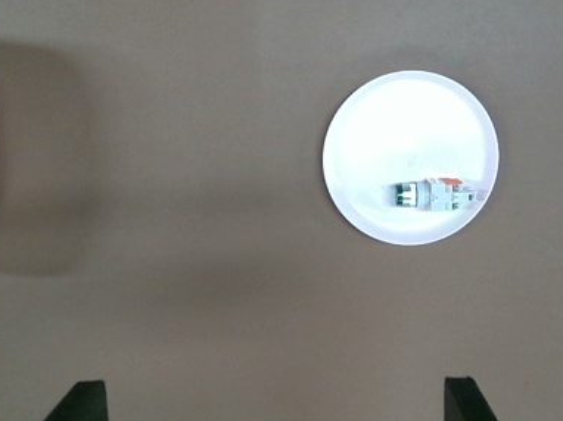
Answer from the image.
| 3D dist pixel (509, 167) to pixel (236, 278) | 12.7 inches |
| pixel (268, 318) depth estimate | 25.7 inches |
| pixel (516, 13)-to-pixel (257, 331) depth gap | 3.5 inches |
| dist pixel (411, 418) to pixel (516, 13) | 18.3 inches |
| pixel (236, 278) observed depth | 25.5 inches |
| camera range to pixel (509, 167) | 23.6 inches |
| pixel (404, 383) → pixel (268, 318) length | 6.8 inches |
